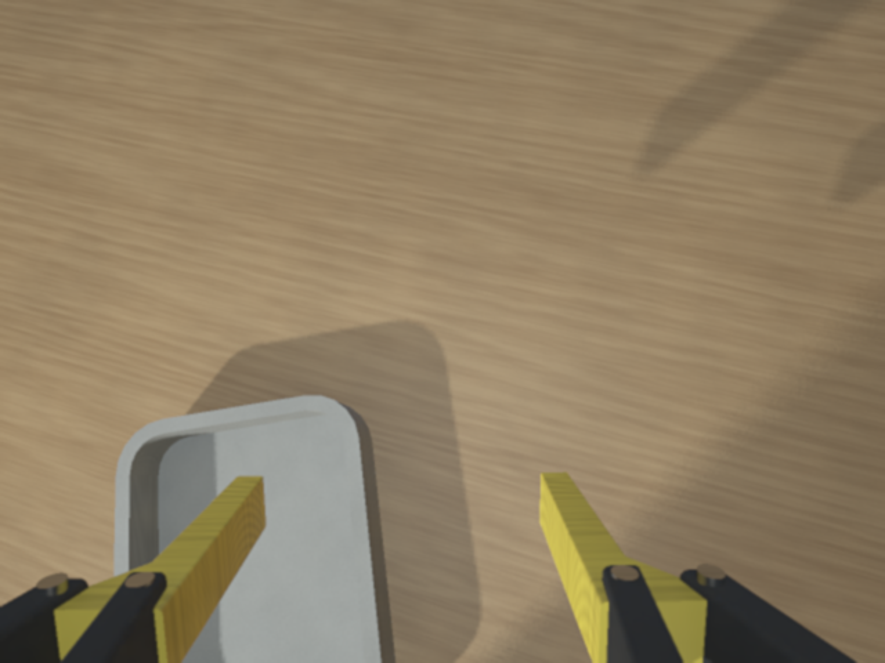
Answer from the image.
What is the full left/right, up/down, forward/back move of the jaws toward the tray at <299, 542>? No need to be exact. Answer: 5 cm left / 5 cm down / 7 cm forward.
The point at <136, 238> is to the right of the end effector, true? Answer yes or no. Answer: No.
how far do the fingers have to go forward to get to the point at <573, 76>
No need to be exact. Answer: 14 cm.
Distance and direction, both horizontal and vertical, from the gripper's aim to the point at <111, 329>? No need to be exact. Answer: 14 cm left / 3 cm up.
